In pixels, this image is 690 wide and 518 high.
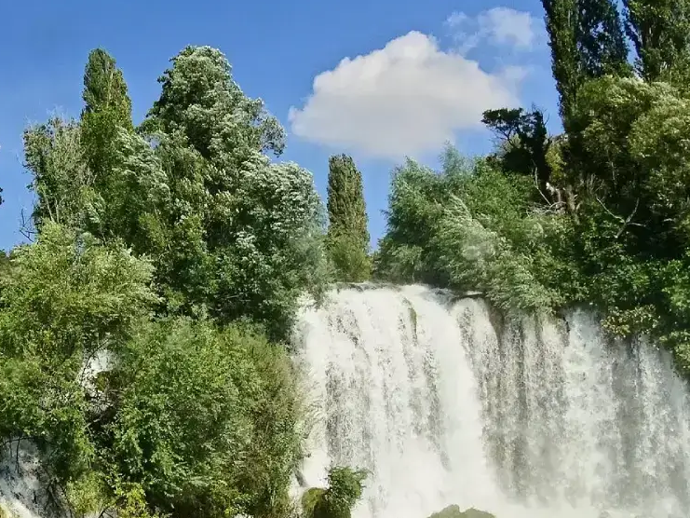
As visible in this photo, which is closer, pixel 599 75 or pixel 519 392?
pixel 519 392

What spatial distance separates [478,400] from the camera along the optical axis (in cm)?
3392

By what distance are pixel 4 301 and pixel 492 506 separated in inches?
694

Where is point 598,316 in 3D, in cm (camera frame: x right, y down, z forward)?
(978, 222, 3552)

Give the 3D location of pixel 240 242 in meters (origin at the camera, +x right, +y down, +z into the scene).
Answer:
(-3.73, -0.58, 32.76)

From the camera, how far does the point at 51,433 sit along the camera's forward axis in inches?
957

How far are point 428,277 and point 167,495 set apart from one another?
2198 cm

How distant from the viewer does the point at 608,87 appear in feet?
140

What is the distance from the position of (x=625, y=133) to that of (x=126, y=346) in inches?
1007

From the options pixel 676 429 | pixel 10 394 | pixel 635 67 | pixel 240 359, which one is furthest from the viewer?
pixel 635 67

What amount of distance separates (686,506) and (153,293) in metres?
19.8

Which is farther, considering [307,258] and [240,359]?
[307,258]

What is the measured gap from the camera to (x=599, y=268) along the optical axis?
37.5 m

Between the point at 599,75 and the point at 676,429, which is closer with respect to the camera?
the point at 676,429

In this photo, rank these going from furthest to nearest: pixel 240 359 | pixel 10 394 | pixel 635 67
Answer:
1. pixel 635 67
2. pixel 240 359
3. pixel 10 394

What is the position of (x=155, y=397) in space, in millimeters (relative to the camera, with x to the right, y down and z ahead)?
(-5188, 3778, 24897)

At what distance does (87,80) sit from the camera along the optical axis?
2356 inches

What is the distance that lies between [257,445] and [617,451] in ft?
45.0

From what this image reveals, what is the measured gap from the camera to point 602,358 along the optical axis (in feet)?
113

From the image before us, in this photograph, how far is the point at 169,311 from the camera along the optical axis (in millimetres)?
31702

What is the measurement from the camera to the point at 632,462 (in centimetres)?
3275

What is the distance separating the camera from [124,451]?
24804 mm

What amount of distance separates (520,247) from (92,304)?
814 inches
